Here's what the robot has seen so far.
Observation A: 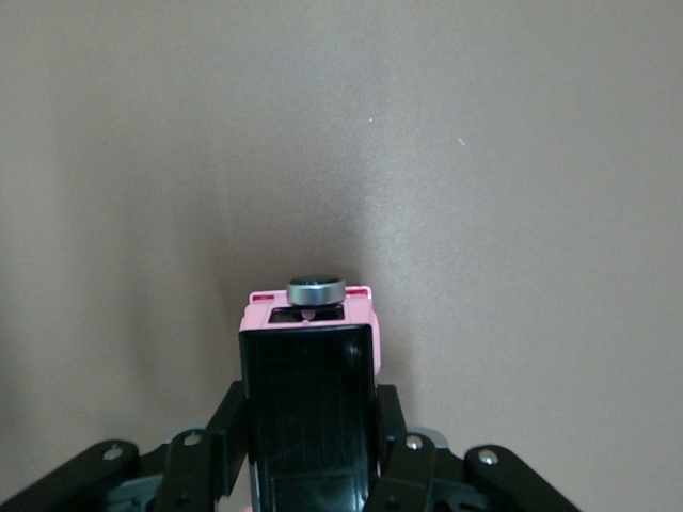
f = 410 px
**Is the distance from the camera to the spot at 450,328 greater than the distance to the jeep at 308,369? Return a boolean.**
True

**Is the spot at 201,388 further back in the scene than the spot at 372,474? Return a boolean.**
True

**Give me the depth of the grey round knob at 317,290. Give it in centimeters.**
14.2 cm.

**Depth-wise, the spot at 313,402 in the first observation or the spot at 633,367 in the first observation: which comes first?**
The spot at 313,402 in the first observation.

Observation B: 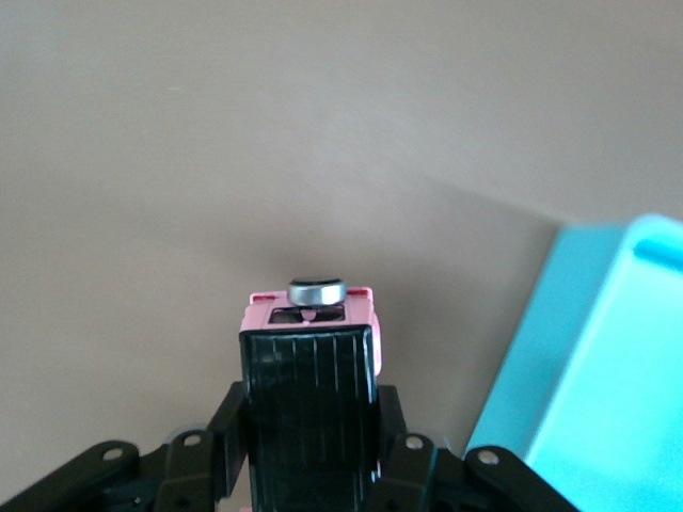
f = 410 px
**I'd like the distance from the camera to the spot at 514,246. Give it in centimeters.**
33.6 cm.

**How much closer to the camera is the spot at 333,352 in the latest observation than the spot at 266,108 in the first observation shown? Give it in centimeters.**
4.5 cm.

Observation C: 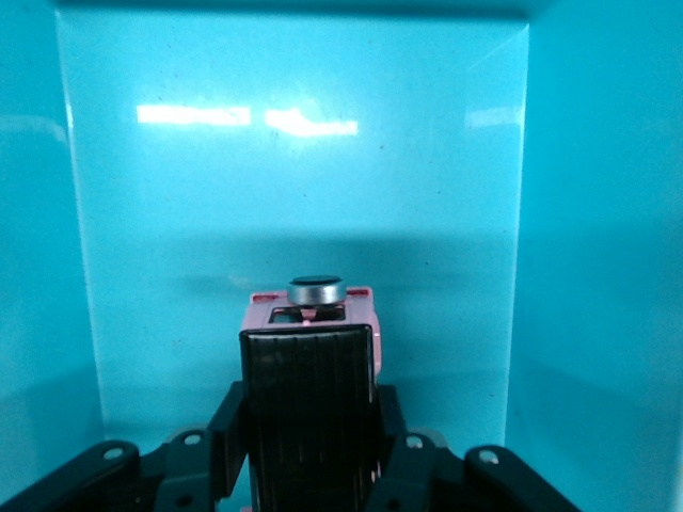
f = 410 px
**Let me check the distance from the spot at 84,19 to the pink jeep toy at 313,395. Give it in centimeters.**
18.4 cm.

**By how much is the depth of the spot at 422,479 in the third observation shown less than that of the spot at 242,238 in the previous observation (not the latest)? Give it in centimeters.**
24.7 cm.

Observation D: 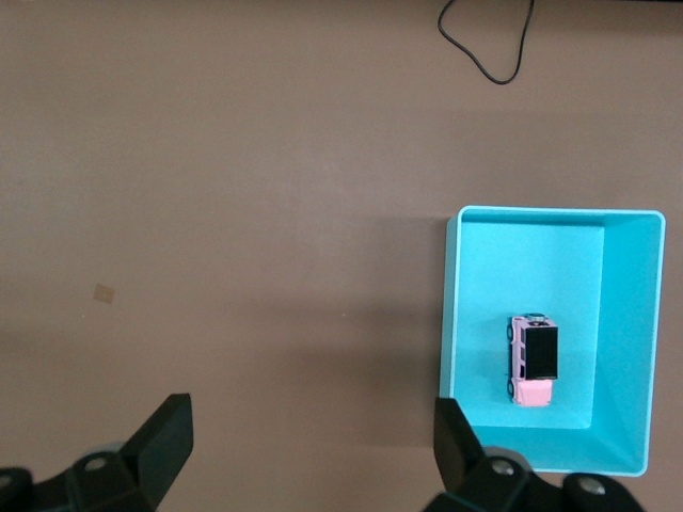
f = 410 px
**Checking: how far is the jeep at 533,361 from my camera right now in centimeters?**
53.6 cm.

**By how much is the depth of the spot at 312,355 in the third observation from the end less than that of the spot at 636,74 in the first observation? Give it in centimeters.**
5.2 cm.

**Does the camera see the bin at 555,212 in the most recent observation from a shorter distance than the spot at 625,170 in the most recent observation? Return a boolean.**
True

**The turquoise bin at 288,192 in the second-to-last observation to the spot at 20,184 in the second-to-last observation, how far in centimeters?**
10.6 cm.

